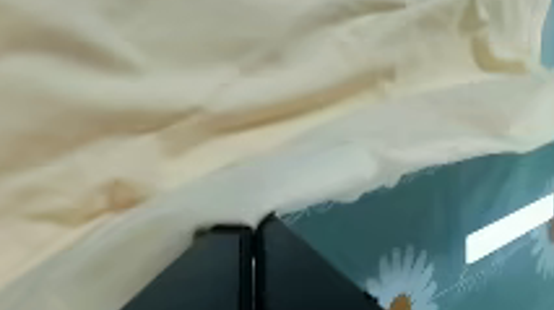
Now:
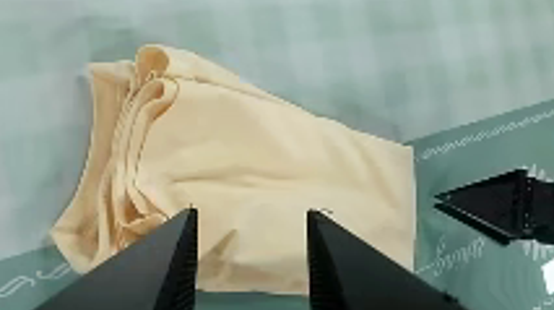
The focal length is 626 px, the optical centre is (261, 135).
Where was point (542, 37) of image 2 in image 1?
out of view
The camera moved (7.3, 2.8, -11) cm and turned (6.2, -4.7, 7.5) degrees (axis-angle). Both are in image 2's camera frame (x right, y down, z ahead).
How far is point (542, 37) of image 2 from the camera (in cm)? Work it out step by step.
In image 1: out of view, so can't triangulate
Depth by eye ≈ 86.4 cm
